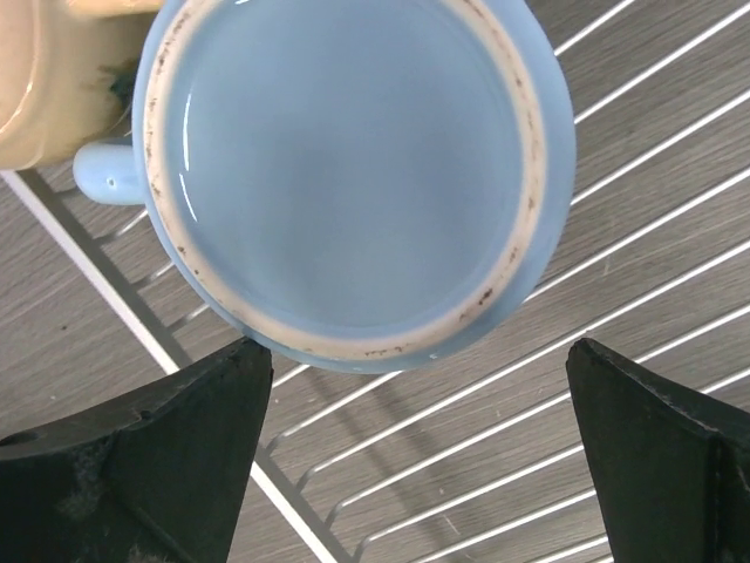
Measured from the fingertips, the light blue cup @ (342, 161) is 2.4 inches away.
The axial distance from the jaws to the tan cup @ (35, 55) is 1.8 inches.
The sideways correction needed to align the end effector with the tan cup @ (35, 55) is 3.8 inches left.
